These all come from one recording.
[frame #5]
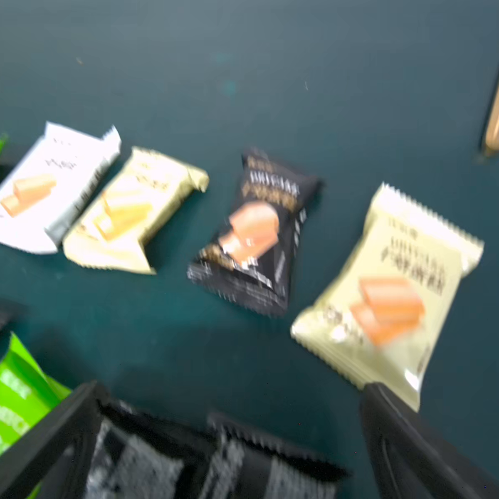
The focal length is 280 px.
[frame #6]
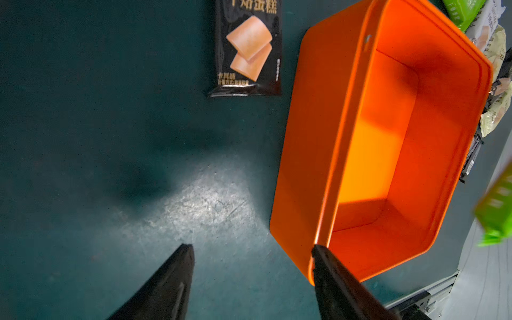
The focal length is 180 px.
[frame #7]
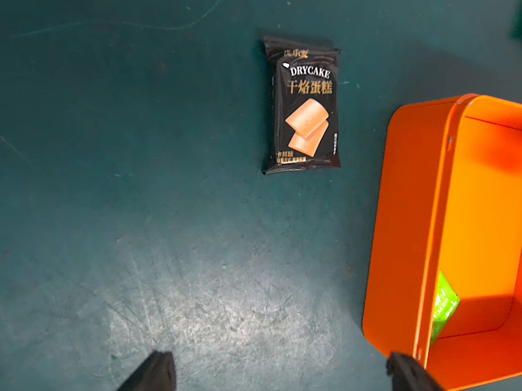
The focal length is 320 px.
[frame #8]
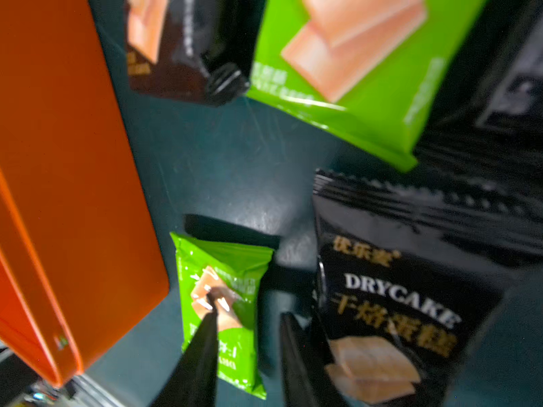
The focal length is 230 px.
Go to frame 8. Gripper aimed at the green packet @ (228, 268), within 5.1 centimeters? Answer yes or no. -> yes
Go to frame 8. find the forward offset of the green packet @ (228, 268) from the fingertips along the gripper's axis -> about 0.9 centimeters
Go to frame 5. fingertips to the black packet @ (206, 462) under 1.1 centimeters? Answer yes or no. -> no
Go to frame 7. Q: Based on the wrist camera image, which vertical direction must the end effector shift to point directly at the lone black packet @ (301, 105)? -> up
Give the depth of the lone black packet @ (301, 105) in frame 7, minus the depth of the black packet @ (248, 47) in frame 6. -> 8.3 centimeters
